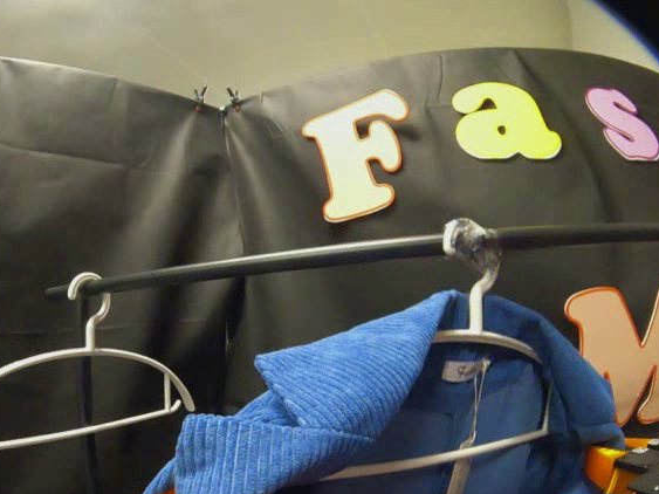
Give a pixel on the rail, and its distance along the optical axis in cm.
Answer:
(292, 260), 28.8 cm

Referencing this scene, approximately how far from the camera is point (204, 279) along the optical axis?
29.9cm

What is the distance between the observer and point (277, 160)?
3.066ft

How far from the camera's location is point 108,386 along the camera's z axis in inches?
19.66

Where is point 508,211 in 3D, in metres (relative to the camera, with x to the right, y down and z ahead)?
(0.355, -0.091, 0.670)

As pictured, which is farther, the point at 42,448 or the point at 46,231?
the point at 46,231

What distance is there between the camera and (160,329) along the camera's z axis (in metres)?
0.645

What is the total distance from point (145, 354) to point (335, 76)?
2.946 feet

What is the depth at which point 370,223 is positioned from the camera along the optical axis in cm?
78.7

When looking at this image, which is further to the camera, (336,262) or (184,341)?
(184,341)

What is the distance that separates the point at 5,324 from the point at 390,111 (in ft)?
2.868

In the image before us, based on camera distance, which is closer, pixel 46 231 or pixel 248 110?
pixel 46 231

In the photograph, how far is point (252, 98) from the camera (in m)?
1.038

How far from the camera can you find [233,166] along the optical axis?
0.988 meters

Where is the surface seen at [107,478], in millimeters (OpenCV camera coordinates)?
(-354, 452, 440)

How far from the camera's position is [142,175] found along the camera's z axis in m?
0.716

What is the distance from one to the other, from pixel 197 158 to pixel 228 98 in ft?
1.169

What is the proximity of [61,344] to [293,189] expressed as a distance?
64.1 cm
